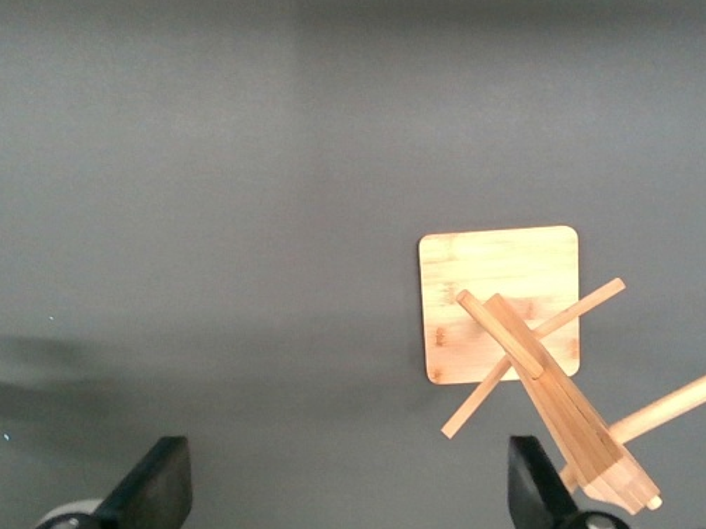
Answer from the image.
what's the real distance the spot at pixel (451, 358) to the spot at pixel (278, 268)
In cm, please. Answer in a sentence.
It comes to 20.7 cm.
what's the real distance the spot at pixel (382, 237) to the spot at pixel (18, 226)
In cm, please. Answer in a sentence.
It comes to 39.4 cm.
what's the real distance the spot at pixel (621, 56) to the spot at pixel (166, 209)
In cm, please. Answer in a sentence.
It comes to 48.9 cm.
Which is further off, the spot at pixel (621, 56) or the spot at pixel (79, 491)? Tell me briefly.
Probably the spot at pixel (79, 491).
